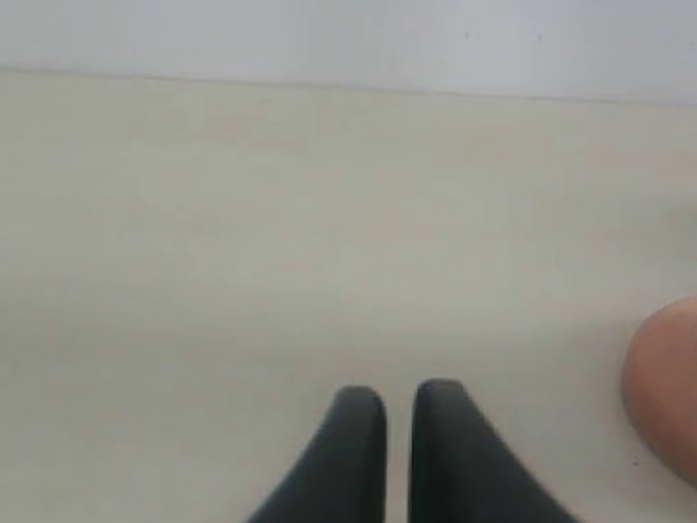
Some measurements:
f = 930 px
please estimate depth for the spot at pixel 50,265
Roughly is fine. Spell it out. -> forty-six centimetres
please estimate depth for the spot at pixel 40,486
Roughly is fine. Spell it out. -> thirty-four centimetres
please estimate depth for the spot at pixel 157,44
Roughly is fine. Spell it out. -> sixty-five centimetres
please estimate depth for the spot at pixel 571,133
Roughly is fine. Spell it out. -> sixty-two centimetres
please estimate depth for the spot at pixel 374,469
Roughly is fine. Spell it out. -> nine centimetres
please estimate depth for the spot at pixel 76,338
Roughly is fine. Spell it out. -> forty-one centimetres
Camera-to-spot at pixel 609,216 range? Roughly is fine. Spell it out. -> fifty-two centimetres
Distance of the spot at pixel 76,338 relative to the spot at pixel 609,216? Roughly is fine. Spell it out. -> twenty-nine centimetres
